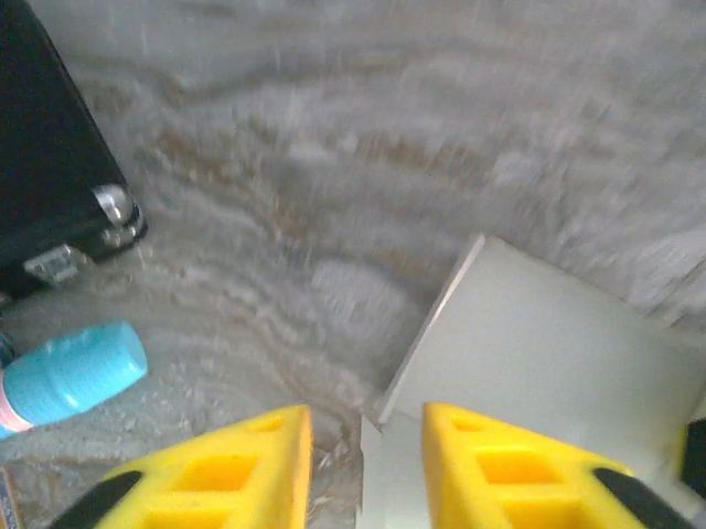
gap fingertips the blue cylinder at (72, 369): 207 millimetres
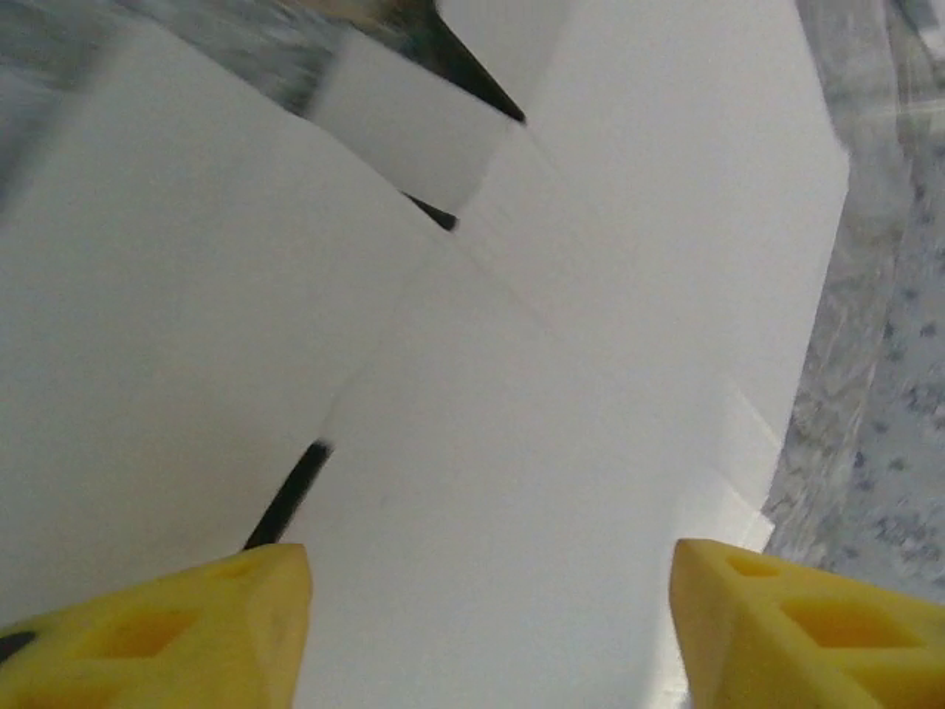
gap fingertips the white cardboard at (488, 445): 74 millimetres
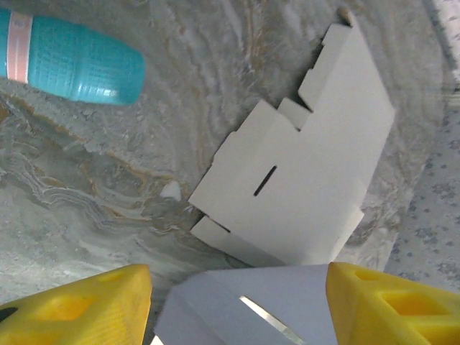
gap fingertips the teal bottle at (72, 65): 146 millimetres
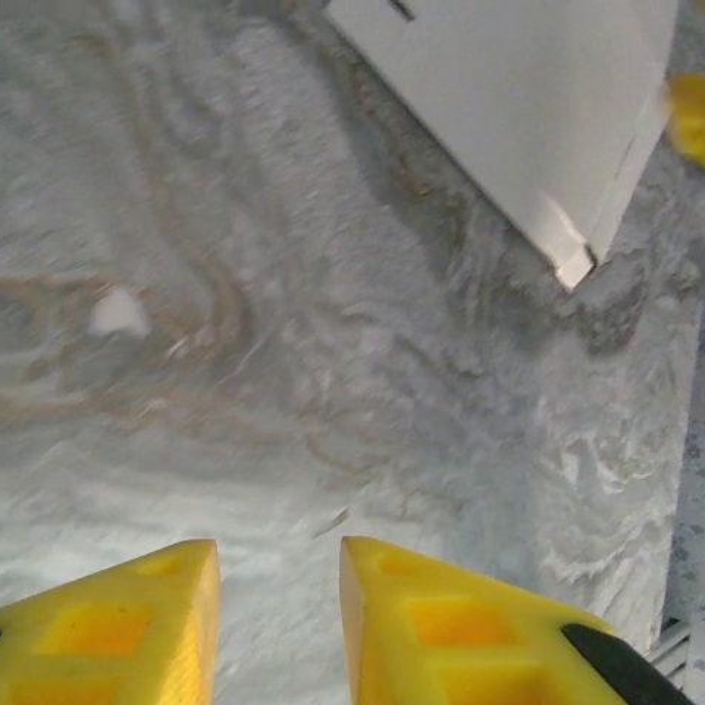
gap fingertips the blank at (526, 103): 347 millimetres
